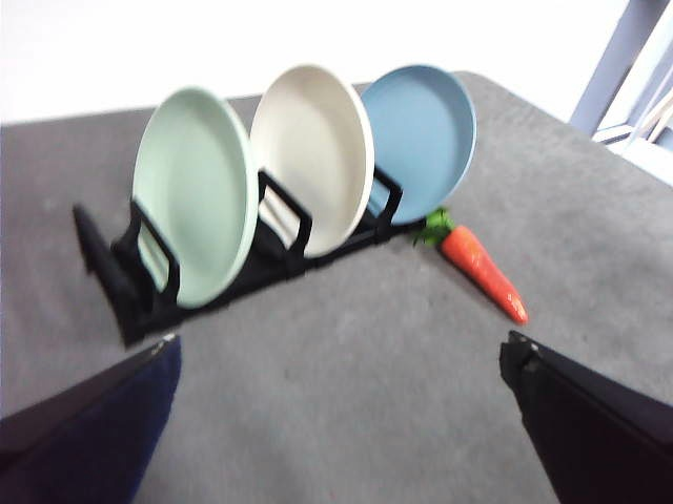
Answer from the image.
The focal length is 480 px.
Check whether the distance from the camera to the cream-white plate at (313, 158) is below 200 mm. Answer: no
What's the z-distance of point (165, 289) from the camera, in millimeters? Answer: Somewhere near 451 mm.
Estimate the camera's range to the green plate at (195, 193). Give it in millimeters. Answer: 483 mm from the camera.
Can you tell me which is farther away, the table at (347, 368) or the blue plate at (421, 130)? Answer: The blue plate is the farther one.
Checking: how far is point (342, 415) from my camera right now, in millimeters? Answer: It's 422 mm away.
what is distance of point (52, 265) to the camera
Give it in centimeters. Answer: Maybe 48.9 cm.
